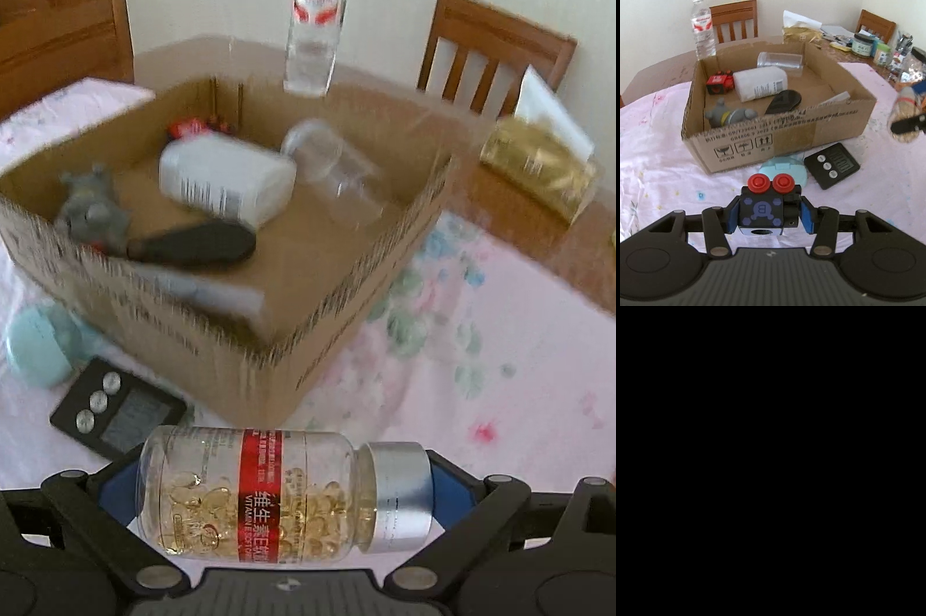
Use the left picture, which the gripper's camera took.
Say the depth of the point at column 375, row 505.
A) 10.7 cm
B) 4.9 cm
A) 10.7 cm
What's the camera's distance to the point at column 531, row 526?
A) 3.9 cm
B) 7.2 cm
B) 7.2 cm
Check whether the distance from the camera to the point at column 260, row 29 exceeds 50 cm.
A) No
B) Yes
B) Yes
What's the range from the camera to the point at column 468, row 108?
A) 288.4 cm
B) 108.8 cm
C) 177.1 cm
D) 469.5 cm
B) 108.8 cm
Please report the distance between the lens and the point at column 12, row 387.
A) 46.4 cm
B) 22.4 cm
B) 22.4 cm
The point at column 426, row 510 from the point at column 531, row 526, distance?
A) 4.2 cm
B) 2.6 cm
A) 4.2 cm
